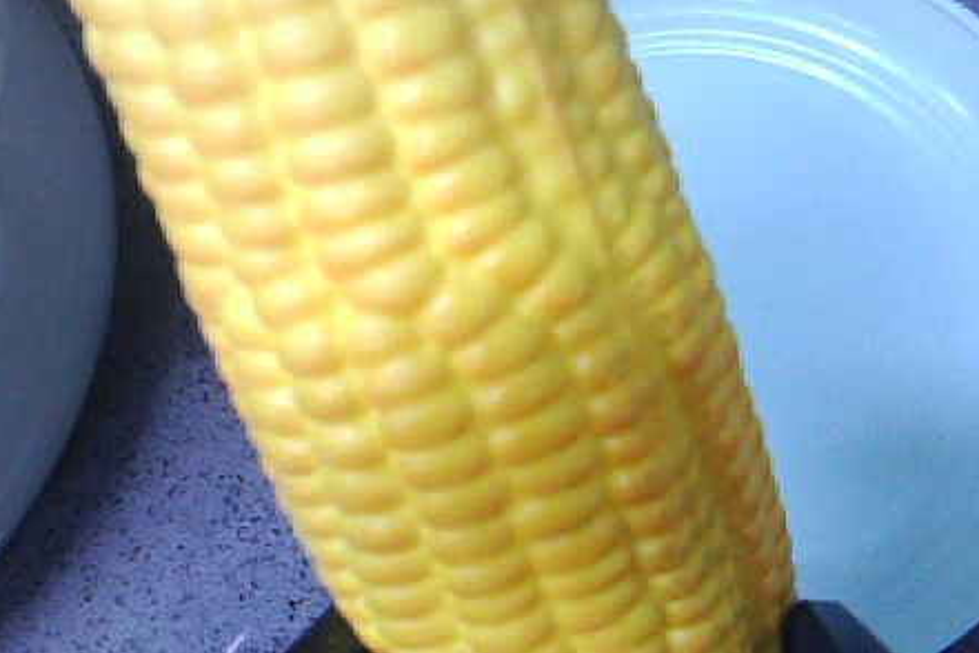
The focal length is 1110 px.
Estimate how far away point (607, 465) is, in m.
0.095
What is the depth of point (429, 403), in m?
0.090
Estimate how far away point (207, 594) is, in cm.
27.9
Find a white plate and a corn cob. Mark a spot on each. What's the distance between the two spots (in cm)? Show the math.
White plate: pixel (893, 185), depth ≈ 27.8 cm
Corn cob: pixel (389, 127), depth ≈ 8.3 cm
Gap in the image plane ≈ 9.7 cm
Depth gap = 27.8 − 8.3 = 19.5 cm
Distance = √(gap in the image plane² + depth gap²) = √(9.7² + 19.5²) = 21.8 cm
